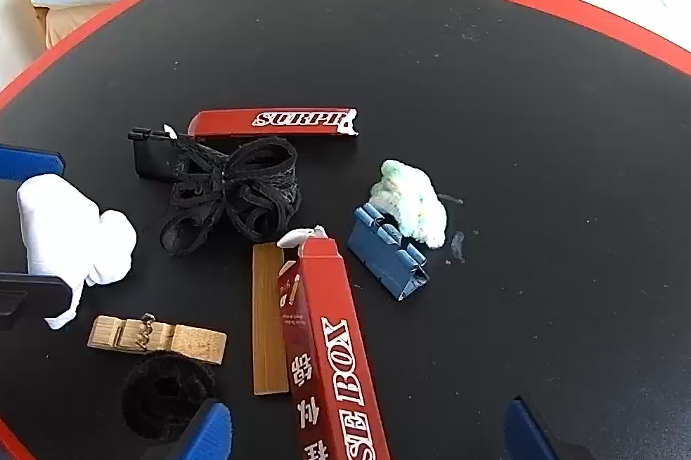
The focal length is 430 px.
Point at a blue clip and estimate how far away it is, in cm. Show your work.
Pixel: (390, 253)
Edge pixels: (353, 214), (420, 287)
Span in pixels = √((420 - 353)² + (287 - 214)²) = 99 px
True span ≈ 3.6 cm
Depth = focal length × true span / span in pixels = 430 × 3.6 / 99 = 15.6 cm
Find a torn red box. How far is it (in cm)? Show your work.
Pixel: (334, 359)
Edge pixels: (287, 372), (367, 358)
Span in pixels = √((367 - 287)² + (372 - 358)²) = 81 px
True span ≈ 2.6 cm
Depth = focal length × true span / span in pixels = 430 × 2.6 / 81 = 13.8 cm
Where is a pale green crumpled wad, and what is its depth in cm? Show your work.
Pixel: (415, 201)
Edge pixels: (372, 186), (447, 219)
Span in pixels = √((447 - 372)² + (219 - 186)²) = 82 px
True span ≈ 3.1 cm
Depth = focal length × true span / span in pixels = 430 × 3.1 / 82 = 16.3 cm
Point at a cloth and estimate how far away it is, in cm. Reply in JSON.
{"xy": [74, 236], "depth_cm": 13.4}
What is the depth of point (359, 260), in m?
0.165
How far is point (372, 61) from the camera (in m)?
0.236
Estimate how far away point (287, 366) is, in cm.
13.8
